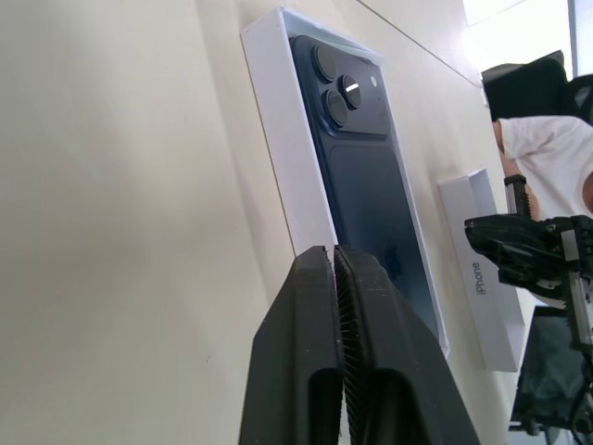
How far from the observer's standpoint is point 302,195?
0.513ft

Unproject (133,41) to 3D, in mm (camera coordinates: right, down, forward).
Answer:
(-54, -62, 120)

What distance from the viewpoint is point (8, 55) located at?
3.56 inches

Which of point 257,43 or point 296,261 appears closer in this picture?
point 296,261

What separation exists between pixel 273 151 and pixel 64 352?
0.108 m

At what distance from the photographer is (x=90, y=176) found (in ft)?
0.329

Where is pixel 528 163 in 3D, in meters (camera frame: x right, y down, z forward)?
(0.632, -0.172, 0.985)

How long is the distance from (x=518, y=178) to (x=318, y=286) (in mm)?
257

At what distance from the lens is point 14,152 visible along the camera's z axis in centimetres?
8.8

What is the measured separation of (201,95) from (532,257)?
21.1 cm

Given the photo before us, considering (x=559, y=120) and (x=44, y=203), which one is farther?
(x=559, y=120)

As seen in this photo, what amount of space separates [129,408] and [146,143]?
0.253 feet

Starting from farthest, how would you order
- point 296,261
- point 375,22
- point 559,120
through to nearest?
point 559,120 → point 375,22 → point 296,261

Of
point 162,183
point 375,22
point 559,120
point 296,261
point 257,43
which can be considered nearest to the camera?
point 296,261

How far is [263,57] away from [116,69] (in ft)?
0.221

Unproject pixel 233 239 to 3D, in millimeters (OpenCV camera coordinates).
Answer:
(-23, 5, 135)

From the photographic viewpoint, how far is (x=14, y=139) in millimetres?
88

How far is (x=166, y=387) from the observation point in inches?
4.08

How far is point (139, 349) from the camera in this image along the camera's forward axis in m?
0.100

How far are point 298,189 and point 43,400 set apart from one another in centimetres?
11.0

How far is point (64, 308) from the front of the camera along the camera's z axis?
8.8 cm

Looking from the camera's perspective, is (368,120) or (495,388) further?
(495,388)

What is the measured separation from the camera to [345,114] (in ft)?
0.596
